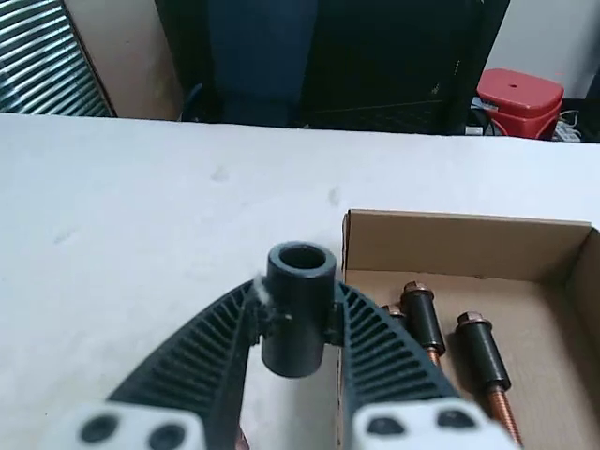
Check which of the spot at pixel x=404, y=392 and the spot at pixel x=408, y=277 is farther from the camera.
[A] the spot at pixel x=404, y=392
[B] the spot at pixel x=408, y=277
B

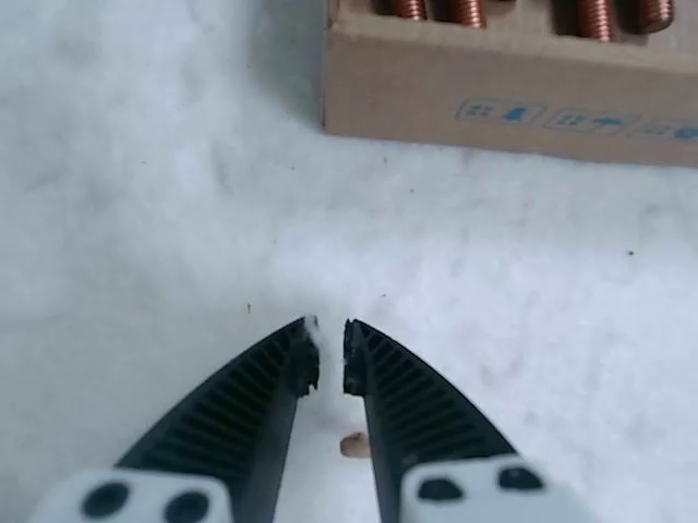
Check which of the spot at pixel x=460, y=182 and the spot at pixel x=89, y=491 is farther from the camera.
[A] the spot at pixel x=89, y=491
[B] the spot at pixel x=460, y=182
B

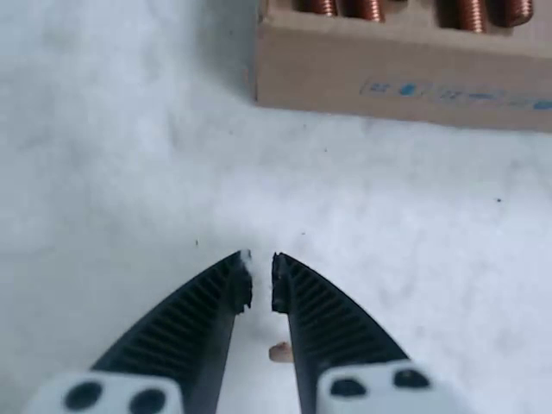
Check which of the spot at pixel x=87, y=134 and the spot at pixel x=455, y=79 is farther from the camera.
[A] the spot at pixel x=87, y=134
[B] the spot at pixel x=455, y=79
A

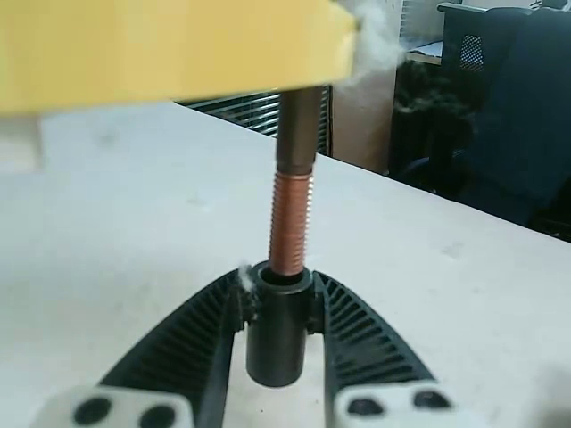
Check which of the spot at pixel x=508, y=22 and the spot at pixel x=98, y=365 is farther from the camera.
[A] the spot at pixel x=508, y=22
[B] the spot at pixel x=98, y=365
A

